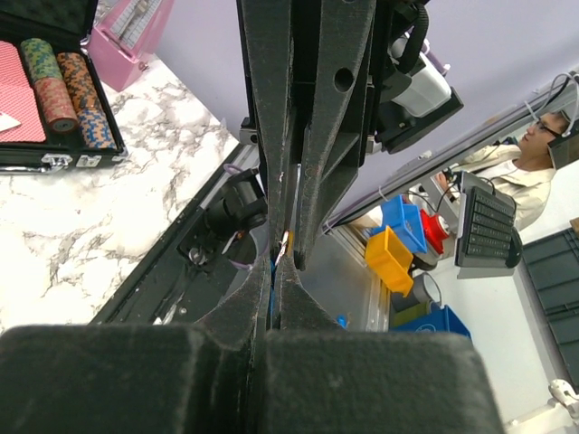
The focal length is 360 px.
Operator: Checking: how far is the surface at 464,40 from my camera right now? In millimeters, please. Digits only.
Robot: 638
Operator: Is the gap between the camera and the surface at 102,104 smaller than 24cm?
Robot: No.
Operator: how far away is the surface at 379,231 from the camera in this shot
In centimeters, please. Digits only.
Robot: 108.8
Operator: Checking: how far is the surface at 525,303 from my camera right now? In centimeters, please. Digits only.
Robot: 232.5
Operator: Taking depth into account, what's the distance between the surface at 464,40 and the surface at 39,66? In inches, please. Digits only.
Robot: 27.3
